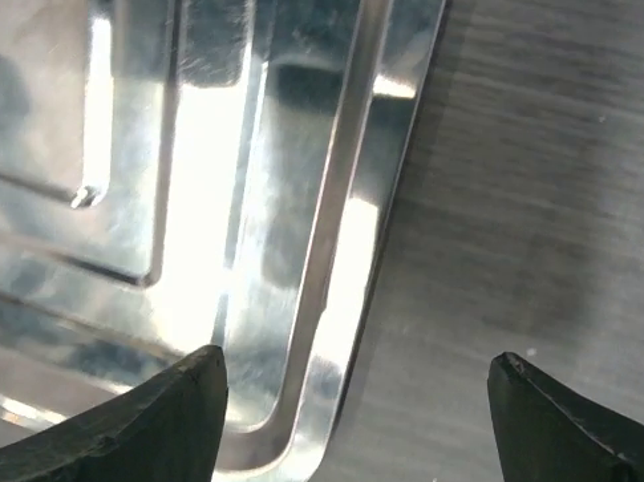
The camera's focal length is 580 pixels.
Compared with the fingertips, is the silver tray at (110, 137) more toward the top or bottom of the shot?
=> Top.
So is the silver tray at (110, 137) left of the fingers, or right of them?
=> Left.
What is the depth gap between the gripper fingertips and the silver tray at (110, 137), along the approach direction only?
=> About 5.8 centimeters.
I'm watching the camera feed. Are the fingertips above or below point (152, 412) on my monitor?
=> Above.
